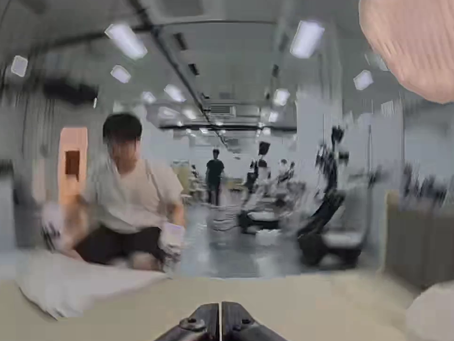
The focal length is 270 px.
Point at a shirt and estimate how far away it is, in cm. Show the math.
Location: (133, 200)
Endpoints: (131, 171), (133, 232)
Apparent span = sqrt((133 - 131)^2 + (232 - 171)^2) = 61 px
True span: about 35.7 cm
Depth = focal length * true span / apparent span = 270 * 35.7 / 61 = 158.0 cm
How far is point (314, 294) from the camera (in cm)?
89.3
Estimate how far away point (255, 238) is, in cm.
407.0
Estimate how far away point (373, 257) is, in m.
2.614
